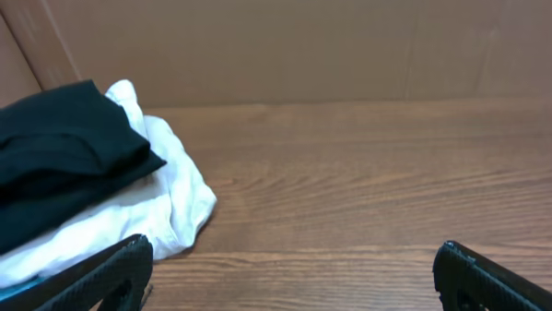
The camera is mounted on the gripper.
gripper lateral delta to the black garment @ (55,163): Left 7.7 inches.
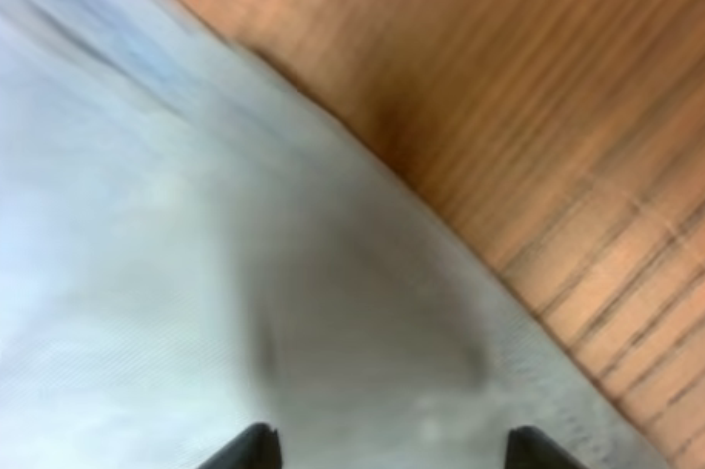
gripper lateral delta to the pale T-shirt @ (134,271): Left 2.1 inches.
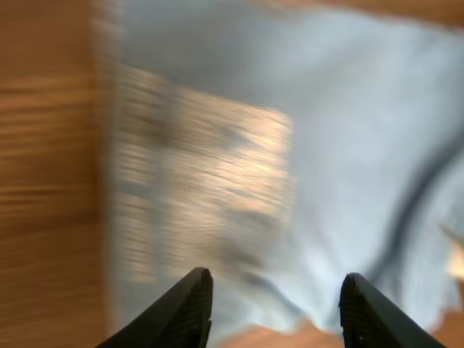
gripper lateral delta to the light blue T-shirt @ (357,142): Right 1.9 inches.
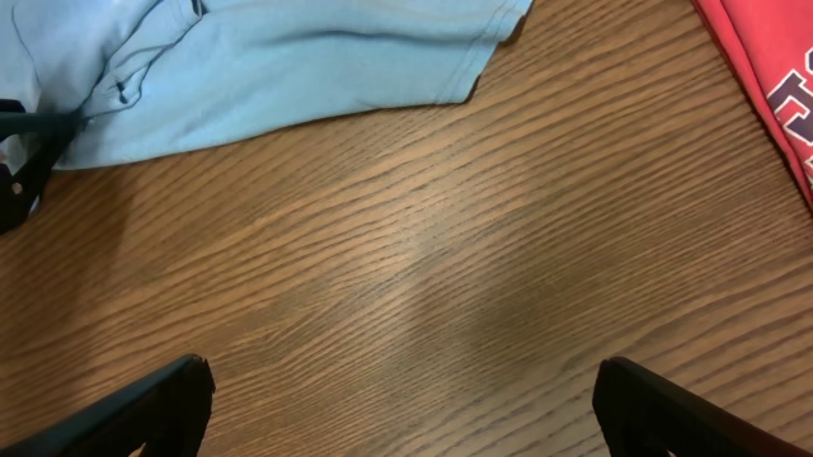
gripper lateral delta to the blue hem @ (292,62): Left 3.0 inches.
